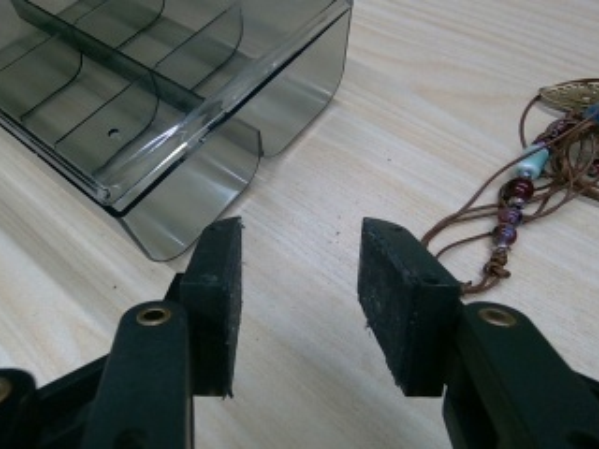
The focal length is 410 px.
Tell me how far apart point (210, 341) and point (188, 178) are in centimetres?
7.0

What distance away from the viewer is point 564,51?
8.38 inches

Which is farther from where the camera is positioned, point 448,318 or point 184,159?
point 184,159

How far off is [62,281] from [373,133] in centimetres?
14.5

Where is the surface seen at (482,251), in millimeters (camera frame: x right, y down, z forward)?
(67, 10, 156)

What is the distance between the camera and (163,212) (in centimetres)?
12.7

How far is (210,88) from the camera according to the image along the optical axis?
0.199 metres

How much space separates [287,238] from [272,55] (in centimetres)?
6.8

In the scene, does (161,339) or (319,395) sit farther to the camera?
(319,395)

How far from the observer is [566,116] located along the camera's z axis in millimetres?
174

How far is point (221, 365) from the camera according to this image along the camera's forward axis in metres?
0.074

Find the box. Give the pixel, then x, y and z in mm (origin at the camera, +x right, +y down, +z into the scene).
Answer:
[152, 103], at (-70, -58, 189)

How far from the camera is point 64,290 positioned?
14.9cm

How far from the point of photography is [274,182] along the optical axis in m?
0.173

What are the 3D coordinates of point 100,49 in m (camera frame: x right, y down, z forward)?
(-0.094, -0.083, 0.184)

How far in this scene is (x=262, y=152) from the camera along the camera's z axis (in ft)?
0.533

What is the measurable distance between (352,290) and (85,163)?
0.425 ft

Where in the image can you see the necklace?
[569,141]

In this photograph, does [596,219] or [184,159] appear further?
[596,219]
